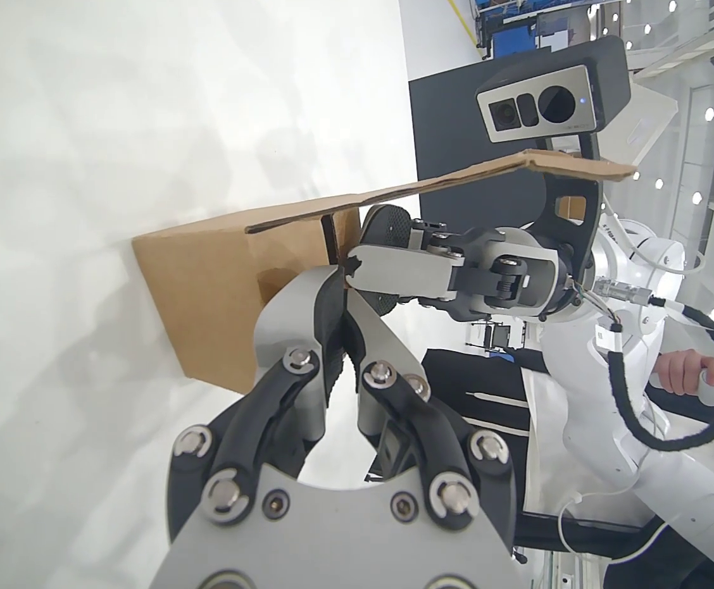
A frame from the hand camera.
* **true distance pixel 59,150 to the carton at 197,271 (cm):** 7.3
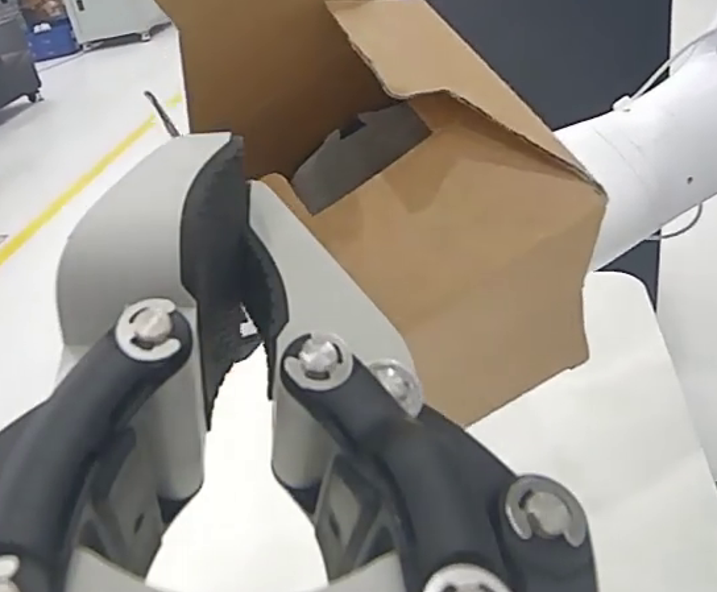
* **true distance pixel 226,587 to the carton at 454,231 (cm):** 43.7
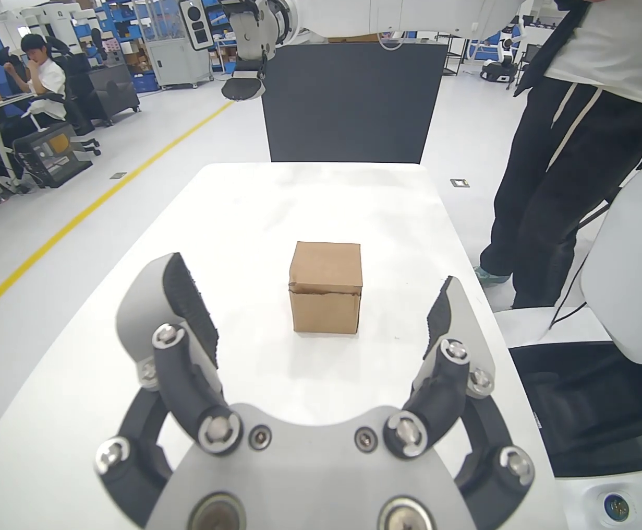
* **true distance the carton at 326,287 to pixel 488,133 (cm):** 340.2
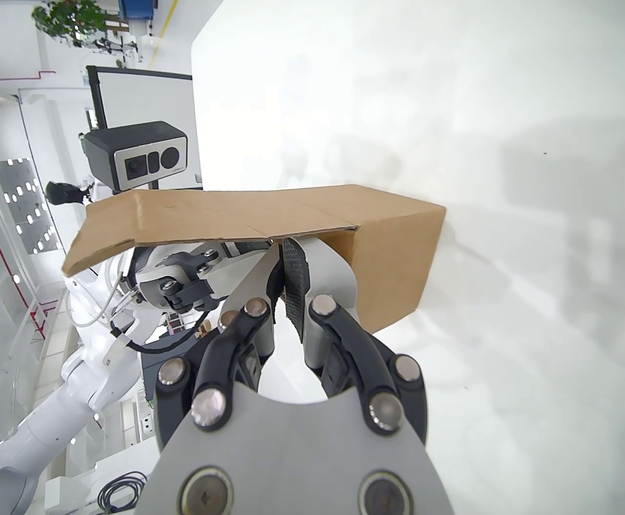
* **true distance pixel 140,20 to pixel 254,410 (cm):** 588.7
